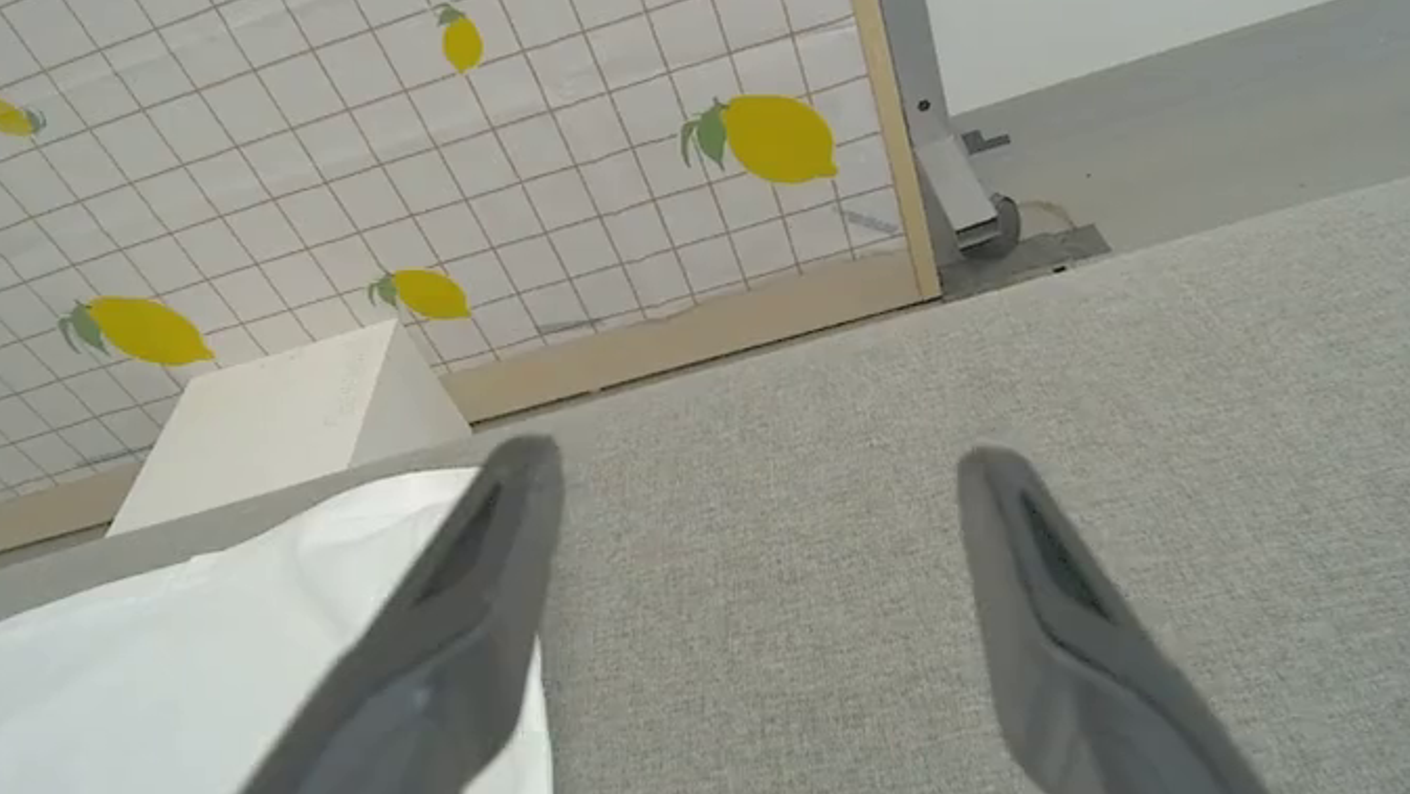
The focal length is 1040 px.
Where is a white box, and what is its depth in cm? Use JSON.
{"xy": [285, 432], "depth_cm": 85.6}
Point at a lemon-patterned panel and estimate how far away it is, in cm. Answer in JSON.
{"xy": [327, 42], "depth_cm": 77.5}
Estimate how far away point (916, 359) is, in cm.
36.1
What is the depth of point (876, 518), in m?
0.299
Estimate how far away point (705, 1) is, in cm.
76.5
